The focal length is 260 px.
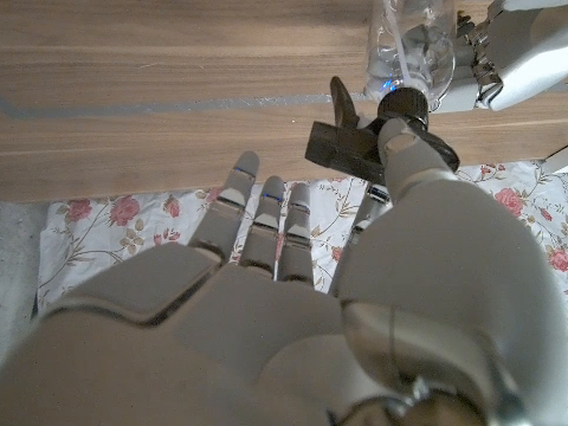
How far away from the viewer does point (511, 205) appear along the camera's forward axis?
618 mm

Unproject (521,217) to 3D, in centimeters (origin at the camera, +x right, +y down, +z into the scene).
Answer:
(62.9, 0.9, 60.7)

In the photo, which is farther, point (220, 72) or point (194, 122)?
point (194, 122)

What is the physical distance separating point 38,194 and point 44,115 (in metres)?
0.273

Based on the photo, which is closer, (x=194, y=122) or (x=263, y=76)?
(x=263, y=76)

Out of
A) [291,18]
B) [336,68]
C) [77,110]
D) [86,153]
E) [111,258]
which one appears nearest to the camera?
[291,18]

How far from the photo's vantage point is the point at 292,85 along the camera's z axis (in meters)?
0.377

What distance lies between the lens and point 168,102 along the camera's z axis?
39.6 centimetres

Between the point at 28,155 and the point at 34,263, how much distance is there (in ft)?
0.920

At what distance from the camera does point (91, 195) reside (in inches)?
24.88

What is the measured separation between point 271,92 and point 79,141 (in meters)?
0.306

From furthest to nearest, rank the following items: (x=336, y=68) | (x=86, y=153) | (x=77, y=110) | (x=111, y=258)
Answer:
(x=111, y=258) > (x=86, y=153) > (x=77, y=110) > (x=336, y=68)

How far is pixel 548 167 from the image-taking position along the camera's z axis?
25.21 inches

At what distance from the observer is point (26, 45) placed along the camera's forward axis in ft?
1.050

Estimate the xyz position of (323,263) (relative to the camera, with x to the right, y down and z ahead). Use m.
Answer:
(0.097, 0.109, 0.606)

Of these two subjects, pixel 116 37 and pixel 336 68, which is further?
pixel 336 68

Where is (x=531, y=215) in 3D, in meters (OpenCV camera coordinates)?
(0.665, 0.006, 0.609)

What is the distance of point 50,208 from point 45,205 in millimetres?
13

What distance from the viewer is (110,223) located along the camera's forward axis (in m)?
0.641

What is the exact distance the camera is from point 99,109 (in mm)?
403

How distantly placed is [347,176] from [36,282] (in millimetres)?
712

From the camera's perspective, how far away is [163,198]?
65.0 cm

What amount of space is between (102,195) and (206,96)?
388 millimetres
